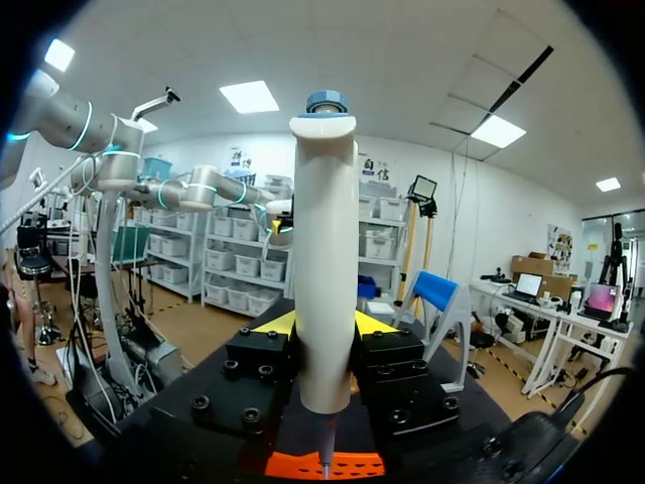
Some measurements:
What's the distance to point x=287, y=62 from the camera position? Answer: Somewhere near 4.7ft.
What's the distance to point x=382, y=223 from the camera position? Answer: Somewhere near 7.1ft.
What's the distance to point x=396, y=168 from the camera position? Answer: Somewhere near 8.9ft.
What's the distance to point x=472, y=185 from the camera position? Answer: Somewhere near 8.5ft.
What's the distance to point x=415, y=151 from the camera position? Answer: Somewhere near 8.8ft.
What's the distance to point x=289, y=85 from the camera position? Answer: Somewhere near 6.0ft.
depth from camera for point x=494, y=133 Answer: Estimated at 5.8ft.
